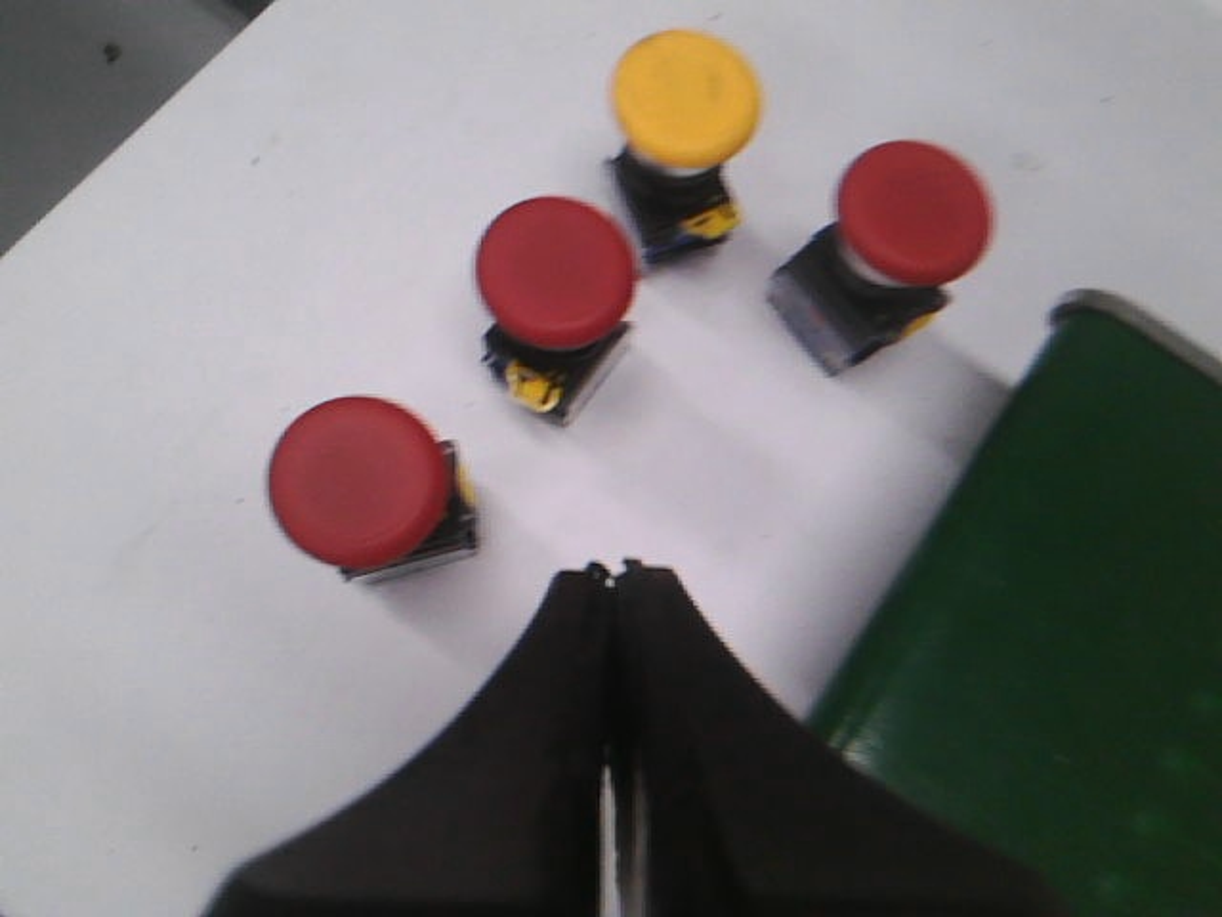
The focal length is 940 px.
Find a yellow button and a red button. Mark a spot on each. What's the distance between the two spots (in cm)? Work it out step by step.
Yellow button: pixel (684, 90), depth ~ 23.5 cm
Red button: pixel (554, 262), depth ~ 22.2 cm
Offset across the image ~ 5.5 cm
Depth offset = 23.5 - 22.2 = 1.3 cm
Distance = sqrt(offset across the image**2 + depth offset**2) = sqrt(5.5**2 + 1.3**2) = 5.7 cm
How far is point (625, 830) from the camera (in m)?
0.11
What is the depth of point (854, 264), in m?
0.24
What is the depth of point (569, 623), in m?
0.10
